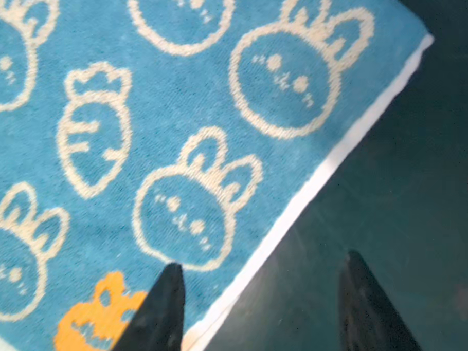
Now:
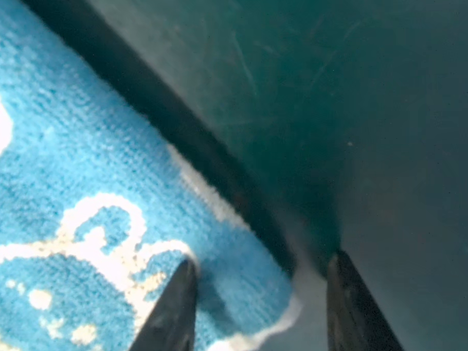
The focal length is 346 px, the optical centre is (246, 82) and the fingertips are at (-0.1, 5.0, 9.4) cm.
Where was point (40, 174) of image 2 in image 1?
out of view
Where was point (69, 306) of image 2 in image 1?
[290, 64]
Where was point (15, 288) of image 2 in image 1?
[258, 60]
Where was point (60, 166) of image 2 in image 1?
out of view
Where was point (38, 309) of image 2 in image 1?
[273, 69]
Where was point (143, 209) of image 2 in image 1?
out of view
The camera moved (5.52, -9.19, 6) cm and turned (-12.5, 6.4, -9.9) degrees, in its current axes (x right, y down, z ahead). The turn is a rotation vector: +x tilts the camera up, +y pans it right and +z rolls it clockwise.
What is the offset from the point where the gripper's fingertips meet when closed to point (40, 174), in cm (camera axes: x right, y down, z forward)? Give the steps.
Same point in image 1: out of view, so can't triangulate
Depth ≈ 8.2 cm
Right of the camera = (x - centre x) · depth / focal length = (40 - 246) · 8.2 / 346 = -4.9 cm
Down from the camera = (y - centre y) · depth / focal length = (174 - 82) · 8.2 / 346 = 2.2 cm
Offset = (right, down, depth) - fingertips = (-4.9, 2.2, 8.2) - (-0.1, 5.0, 9.4) = (-4.8, -2.8, -1.2) cm
If I closed now, would that point be between the fingertips? no
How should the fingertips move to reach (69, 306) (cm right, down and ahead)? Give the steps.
Same point in image 1: (290, 64)
Lens distortion: small
Corrected for the turn = (290, 64) rotated by (12.5, -6.4, 9.9) degrees = (261, -8)
Disparity in y = -8 - 306 = -314 px
Pixels from centre = -8 - 82 = -90 px
Depth = (focal length · move down - pixels from centre · move ahead) / disparity = (346 · (-9.19) - (-90) · 6) / (-314) = (-3179.74 - (-540)) / (-314) = -2639.74 / (-314) = 8.4 cm
Right of the camera ≈ -4.3 cm
Down from the camera ≈ 5.1 cm
Offset = (right, down, depth) - fingertips = (-4.3, 5.1, 8.4) - (-0.1, 5.0, 9.4) = (-4.2, 0.1, -1.0) cm
If I closed now, would that point be between the fingertips? maybe
